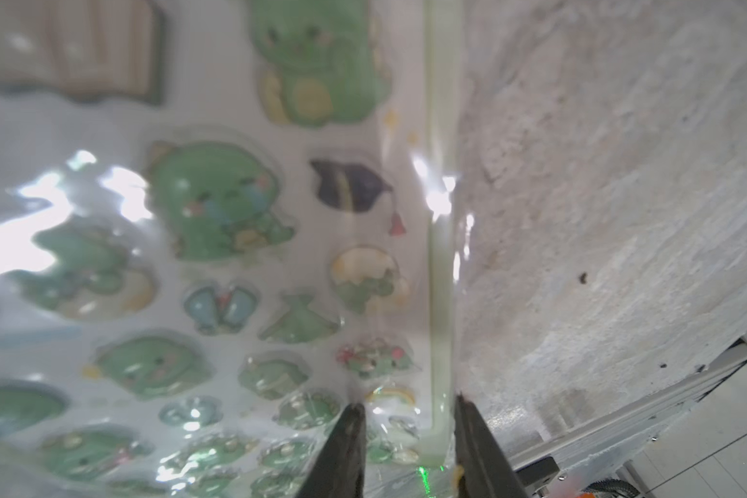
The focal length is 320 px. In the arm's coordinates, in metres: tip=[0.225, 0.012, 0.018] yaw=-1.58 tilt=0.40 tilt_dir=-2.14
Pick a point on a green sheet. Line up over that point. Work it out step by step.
Green sheet: pixel (210, 199)
Going straight down, the gripper lands at: (404, 395)
Error right in the image: about -0.030 m
Error up in the image: about 0.072 m
Image right, in the arm's axes = (cos(yaw), sin(yaw)) = (cos(-1.58), sin(-1.58)) = (-0.009, -1.000)
Image up, in the arm's axes = (-sin(yaw), cos(yaw)) = (1.000, -0.009)
Move = error right * image right + error up * image up = -0.030 * (-0.009, -1.000) + 0.072 * (1.000, -0.009) = (0.072, 0.029) m
Target = tip + move = (0.225, 0.012) + (0.072, 0.029) = (0.297, 0.041) m
Length of the move = sqrt(0.072^2 + 0.029^2) = 0.078 m
Lined up to begin with (within 0.02 m)? 0.078 >= 0.02, so no
